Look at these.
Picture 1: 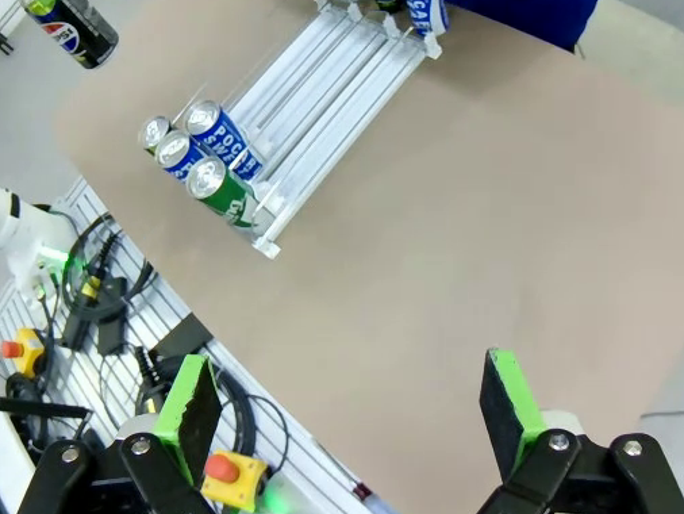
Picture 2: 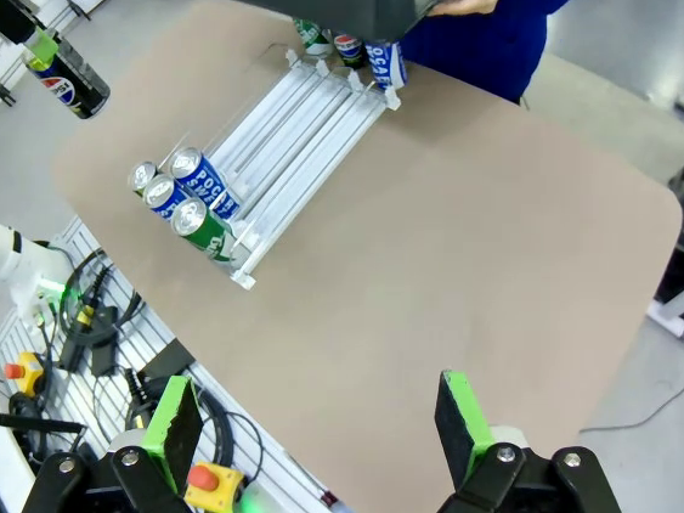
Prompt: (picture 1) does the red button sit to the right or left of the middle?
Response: Left

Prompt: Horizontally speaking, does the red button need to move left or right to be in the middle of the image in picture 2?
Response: Right

